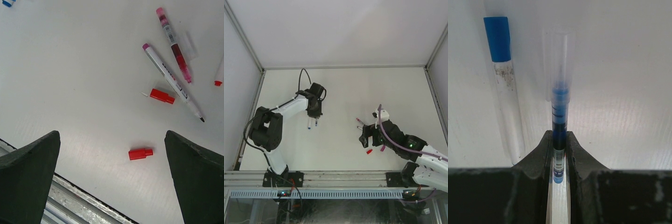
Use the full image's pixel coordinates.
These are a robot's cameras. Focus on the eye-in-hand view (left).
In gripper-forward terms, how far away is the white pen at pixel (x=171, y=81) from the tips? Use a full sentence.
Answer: The along-axis distance from the fingertips to the white pen at pixel (x=171, y=81) works out to 10.8 cm.
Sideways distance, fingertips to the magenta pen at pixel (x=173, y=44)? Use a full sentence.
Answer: Lining my fingers up with the magenta pen at pixel (x=173, y=44) takes a sideways move of 8.5 cm to the right.
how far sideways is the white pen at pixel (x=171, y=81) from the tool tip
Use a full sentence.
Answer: Seen from the wrist camera, the white pen at pixel (x=171, y=81) is offset from the fingertips by 8.1 cm to the right.
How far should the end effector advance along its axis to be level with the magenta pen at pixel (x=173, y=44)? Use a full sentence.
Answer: Ignoring sideways offset, the magenta pen at pixel (x=173, y=44) is ahead of the fingertips along the gripper's pointing direction by 14.9 cm.
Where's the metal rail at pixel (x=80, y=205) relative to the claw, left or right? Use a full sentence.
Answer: To center on the metal rail at pixel (x=80, y=205), the arm must translate left.
